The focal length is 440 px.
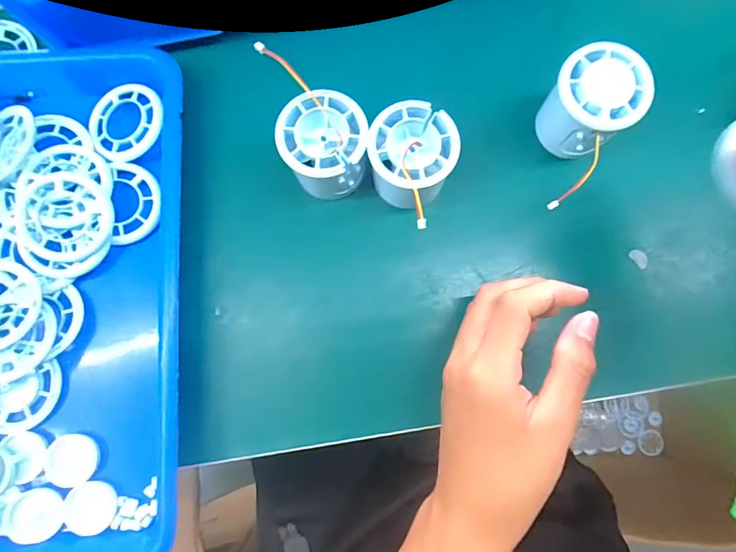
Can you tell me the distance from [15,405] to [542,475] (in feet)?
1.060

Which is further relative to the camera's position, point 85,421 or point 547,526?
point 547,526

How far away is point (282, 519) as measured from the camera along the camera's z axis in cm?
47.1

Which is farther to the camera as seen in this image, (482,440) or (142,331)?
(142,331)

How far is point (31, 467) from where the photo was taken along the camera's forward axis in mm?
289

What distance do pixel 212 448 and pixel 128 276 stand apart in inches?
5.05

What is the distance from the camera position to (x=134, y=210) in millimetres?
308

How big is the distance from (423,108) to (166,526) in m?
0.290

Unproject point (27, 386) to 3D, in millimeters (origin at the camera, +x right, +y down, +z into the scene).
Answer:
(-217, 71, 291)

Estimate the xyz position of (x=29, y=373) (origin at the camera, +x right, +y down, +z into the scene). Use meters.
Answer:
(-0.213, 0.062, 0.288)

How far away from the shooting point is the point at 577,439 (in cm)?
94.4

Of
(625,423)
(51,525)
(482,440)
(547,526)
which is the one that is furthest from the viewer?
(625,423)

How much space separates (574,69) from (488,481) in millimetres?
246

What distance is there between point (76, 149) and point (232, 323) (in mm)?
159

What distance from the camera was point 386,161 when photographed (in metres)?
0.270

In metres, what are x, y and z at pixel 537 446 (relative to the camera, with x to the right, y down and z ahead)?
(0.085, 0.084, 0.214)

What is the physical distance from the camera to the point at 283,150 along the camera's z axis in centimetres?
26.7

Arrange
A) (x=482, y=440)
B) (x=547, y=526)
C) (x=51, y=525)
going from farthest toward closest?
(x=547, y=526) > (x=51, y=525) > (x=482, y=440)

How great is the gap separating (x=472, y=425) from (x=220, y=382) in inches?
6.90

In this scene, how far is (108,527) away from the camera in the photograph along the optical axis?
28.1 cm

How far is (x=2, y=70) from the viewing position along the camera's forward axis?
0.314 meters

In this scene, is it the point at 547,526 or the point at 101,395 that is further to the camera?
the point at 547,526

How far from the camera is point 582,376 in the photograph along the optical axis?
0.217m
